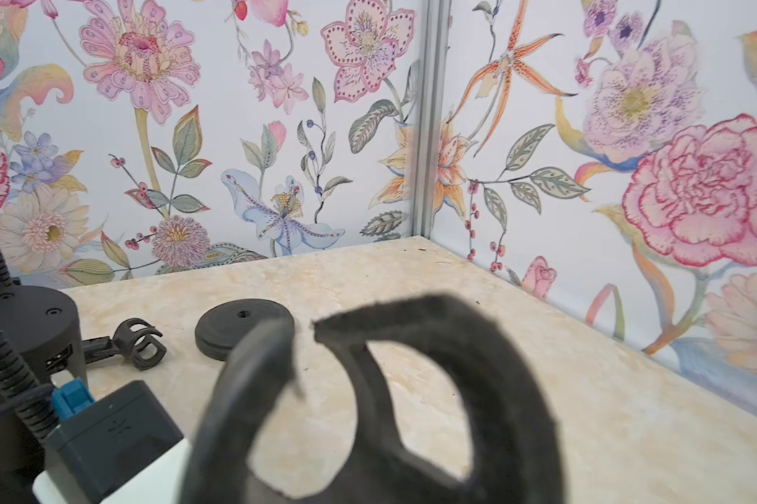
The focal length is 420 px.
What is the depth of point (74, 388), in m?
0.146
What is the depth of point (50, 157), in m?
0.588
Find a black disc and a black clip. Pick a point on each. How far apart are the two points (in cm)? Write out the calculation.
Black disc: at (222, 326), depth ≈ 46.5 cm
Black clip: at (131, 342), depth ≈ 42.6 cm
Offset in the image plane ≈ 8.4 cm
Depth offset = 46.5 − 42.6 = 3.9 cm
Distance = √(offset in the image plane² + depth offset²) = √(8.4² + 3.9²) = 9.3 cm
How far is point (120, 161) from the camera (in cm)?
62.0
